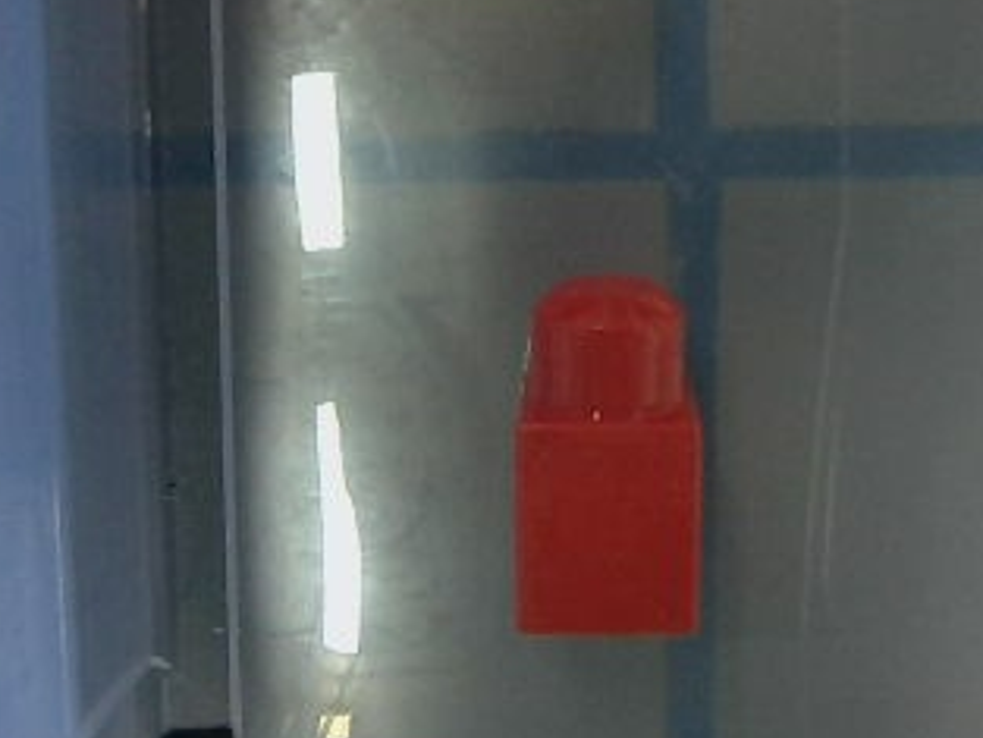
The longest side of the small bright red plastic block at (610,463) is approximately 6 centimeters.
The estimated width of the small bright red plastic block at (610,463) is 3 centimeters.
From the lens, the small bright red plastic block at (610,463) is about 24 centimeters away.
